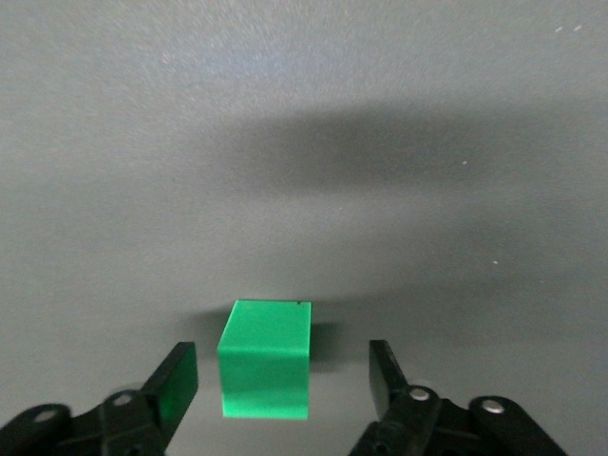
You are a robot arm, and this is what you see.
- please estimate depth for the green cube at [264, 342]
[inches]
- ~5.4 inches
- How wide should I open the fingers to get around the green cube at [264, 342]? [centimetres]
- ~3.3 centimetres
